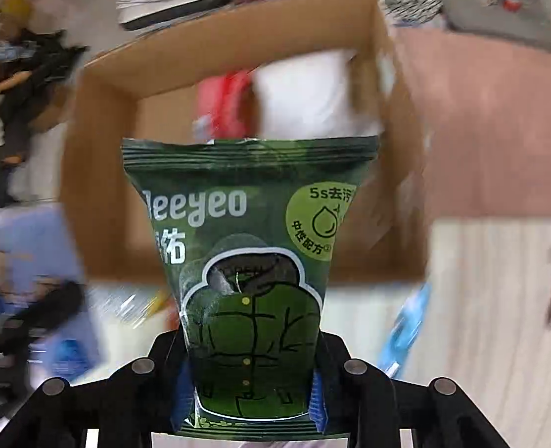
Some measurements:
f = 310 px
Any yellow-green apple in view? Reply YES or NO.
NO
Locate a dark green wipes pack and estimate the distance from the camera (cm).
<251, 260>, 8 cm
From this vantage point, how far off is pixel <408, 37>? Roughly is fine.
32 cm
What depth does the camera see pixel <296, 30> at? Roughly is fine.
27 cm
